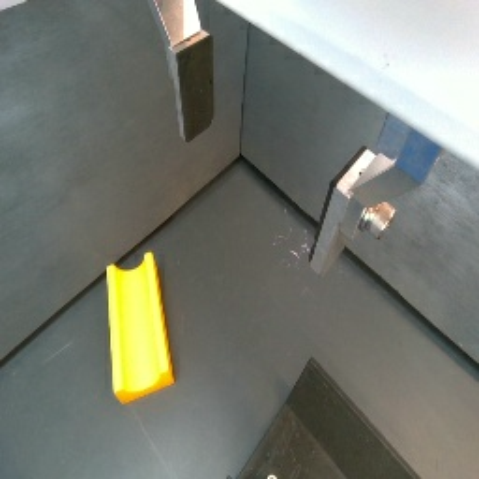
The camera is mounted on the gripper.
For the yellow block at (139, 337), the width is 51 millimeters.
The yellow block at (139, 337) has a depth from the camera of 278 millimeters.
